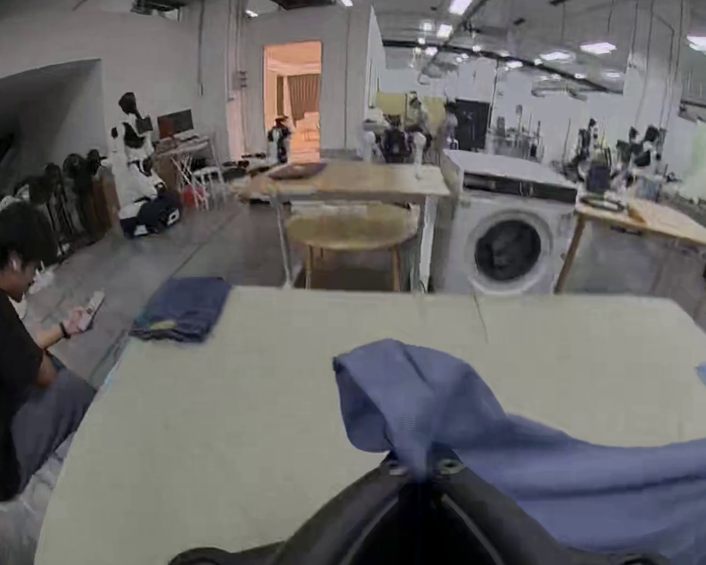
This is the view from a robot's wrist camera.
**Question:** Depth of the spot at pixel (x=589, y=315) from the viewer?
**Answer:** Estimated at 79.4 cm.

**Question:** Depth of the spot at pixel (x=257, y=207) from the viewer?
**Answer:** Estimated at 355.0 cm.

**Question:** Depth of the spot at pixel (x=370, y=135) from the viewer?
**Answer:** Estimated at 250.8 cm.

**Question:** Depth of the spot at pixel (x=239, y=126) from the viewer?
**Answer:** Estimated at 536.0 cm.

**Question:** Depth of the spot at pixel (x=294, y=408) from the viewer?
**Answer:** Estimated at 59.3 cm.

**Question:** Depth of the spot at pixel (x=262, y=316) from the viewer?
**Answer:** Estimated at 84.5 cm.

